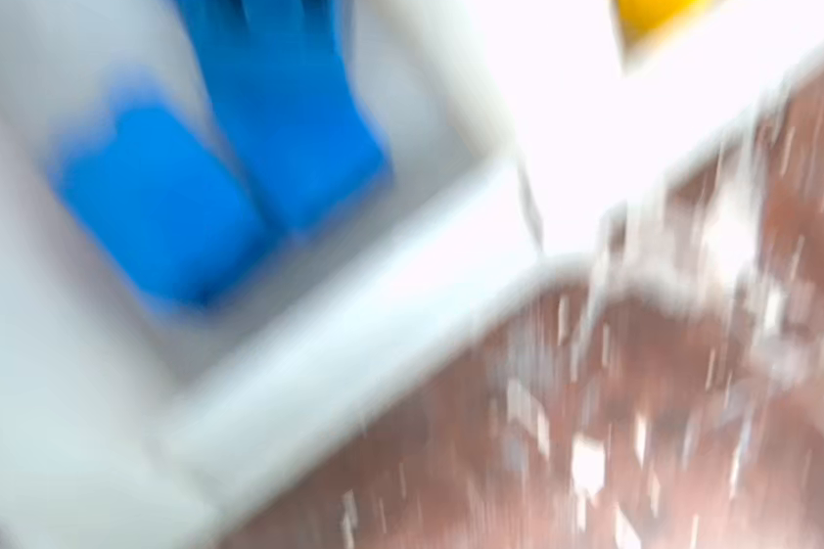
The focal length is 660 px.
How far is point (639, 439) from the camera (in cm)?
18.3
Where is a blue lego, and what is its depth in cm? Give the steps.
Position in the image: (149, 188)
Endpoints: (109, 254), (216, 158)
Size in the image = √((216 − 109)² + (254 − 158)²) = 144 px
Real size ≈ 3.1 cm
Depth = focal length × real size / size in the image = 660 × 3.1 / 144 = 14.2 cm
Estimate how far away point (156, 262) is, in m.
0.148
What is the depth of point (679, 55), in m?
0.140
